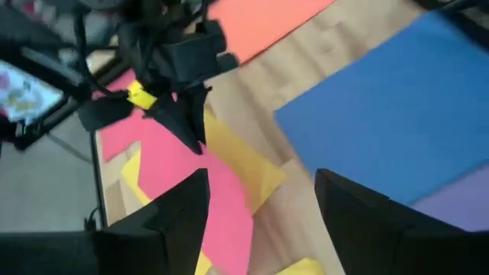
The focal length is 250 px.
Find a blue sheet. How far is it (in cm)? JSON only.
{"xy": [387, 125], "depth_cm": 38.1}
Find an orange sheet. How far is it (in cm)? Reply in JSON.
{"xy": [258, 21], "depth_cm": 56.6}
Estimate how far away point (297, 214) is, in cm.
38.5
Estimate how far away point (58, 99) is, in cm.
75.3
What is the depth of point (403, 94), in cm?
38.8
